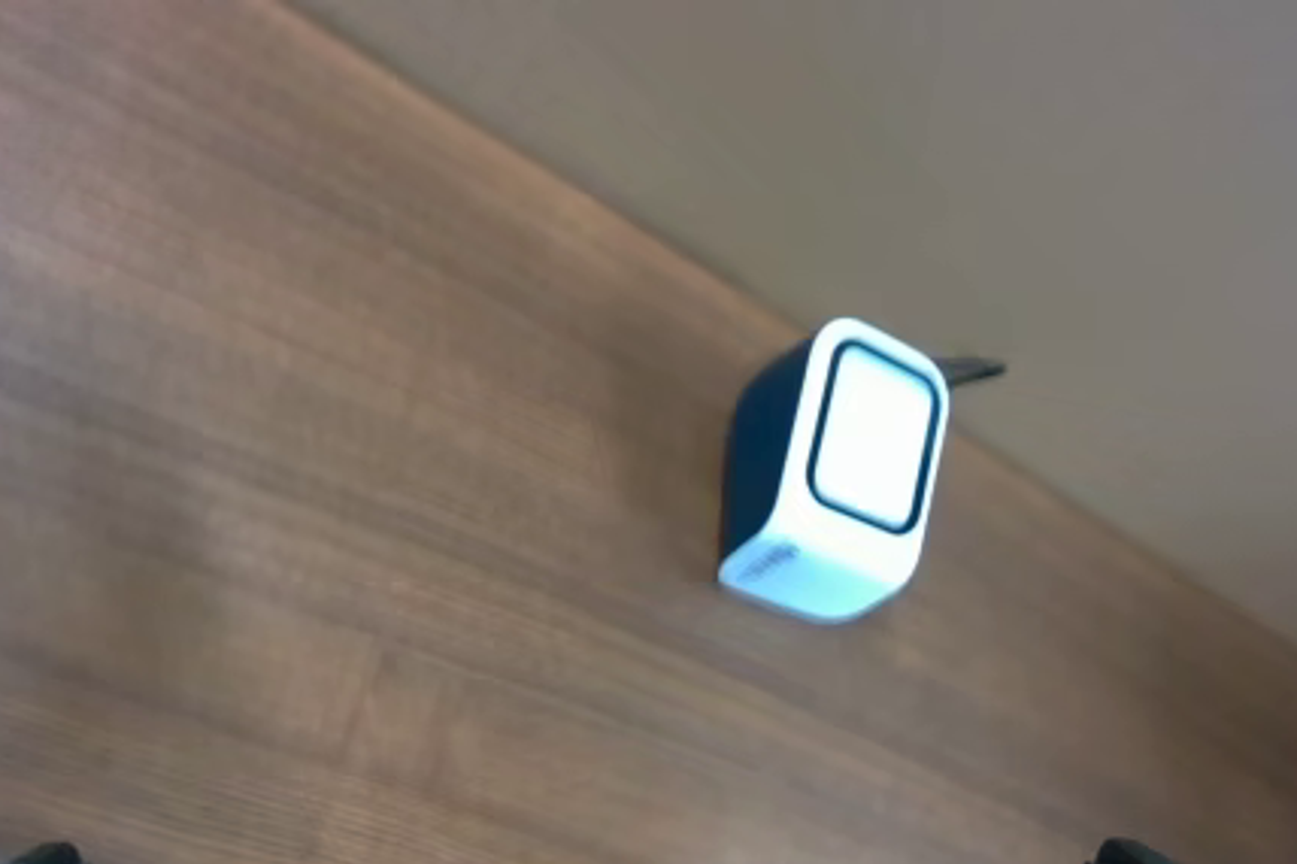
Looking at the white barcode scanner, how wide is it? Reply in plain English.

The white barcode scanner is roughly 10.5 centimeters across.

